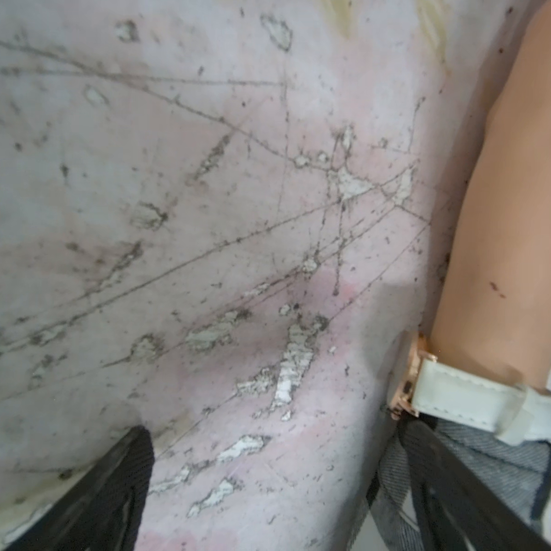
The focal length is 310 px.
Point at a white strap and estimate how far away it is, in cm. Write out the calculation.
Pixel: (512, 412)
Opposite edges: (487, 431), (501, 383)
Apparent span = sqrt((501 - 487)^2 + (431 - 383)^2) = 50 px
Physical span ≈ 1.7 cm
Depth = focal length * physical span / apparent span = 310 * 1.7 / 50 = 10.5 cm
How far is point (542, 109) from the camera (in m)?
0.109
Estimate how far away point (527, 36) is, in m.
0.116
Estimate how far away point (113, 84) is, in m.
0.077
